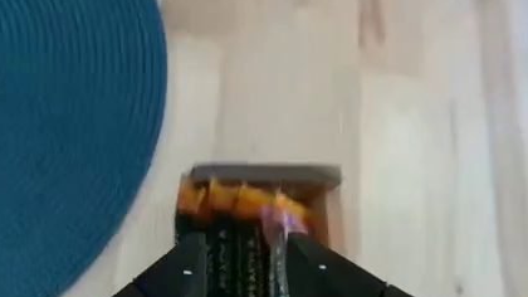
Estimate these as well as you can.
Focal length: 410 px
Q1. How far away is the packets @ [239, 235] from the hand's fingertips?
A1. 2.3 inches

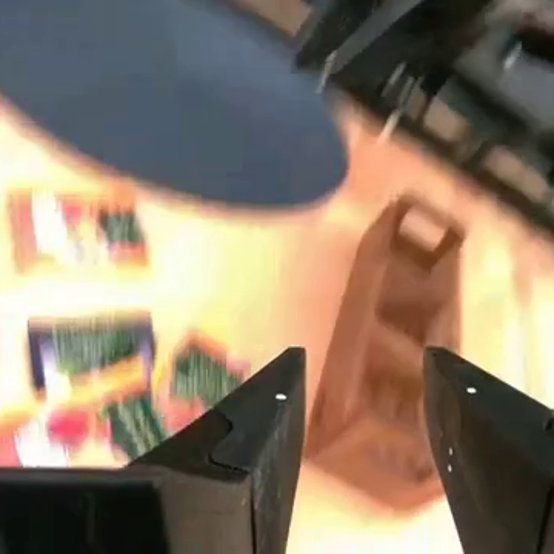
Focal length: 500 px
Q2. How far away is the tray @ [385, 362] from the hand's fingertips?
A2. 9.5 inches

